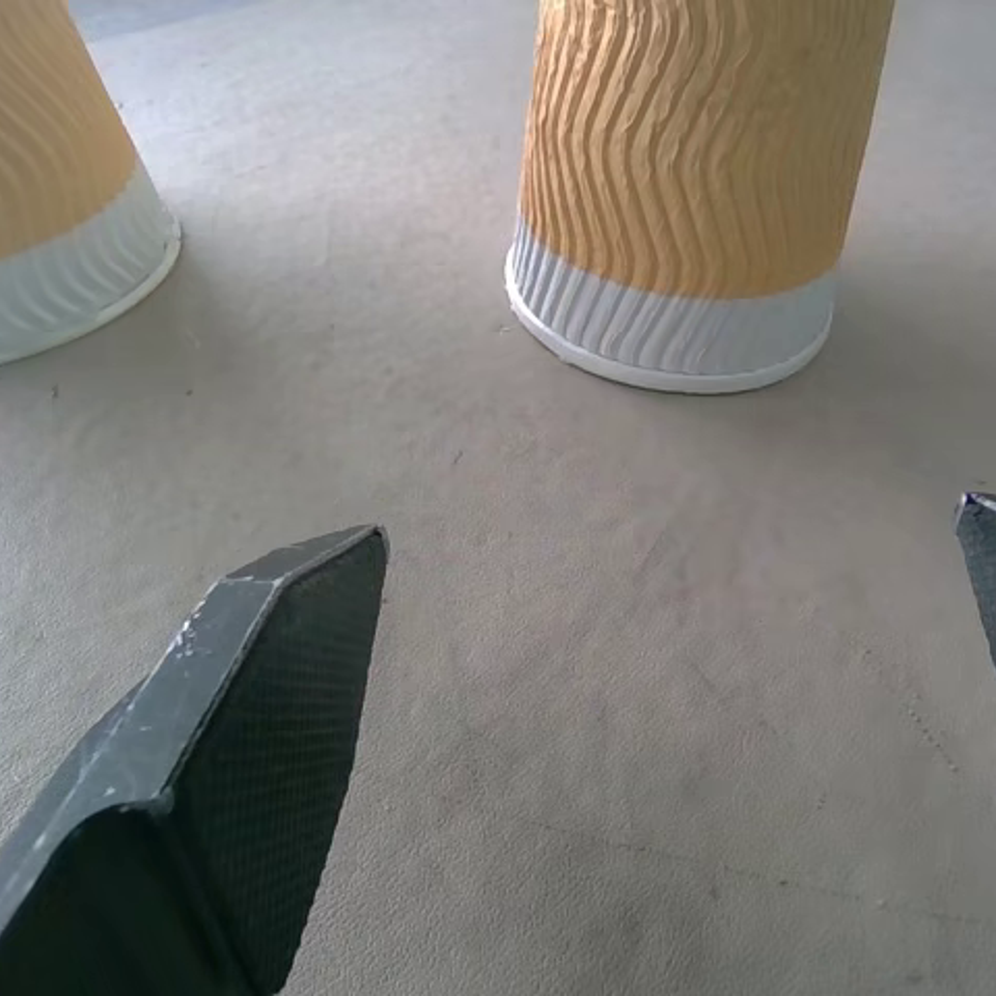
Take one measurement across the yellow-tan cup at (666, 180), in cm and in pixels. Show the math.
Physical size ≈ 6.6 cm
Edge pixels: (526, 162), (851, 205)
Apparent size = √((851 − 526)² + (205 − 162)²) = 328 px
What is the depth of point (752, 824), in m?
0.117
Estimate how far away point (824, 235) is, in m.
0.163
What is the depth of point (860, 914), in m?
0.109
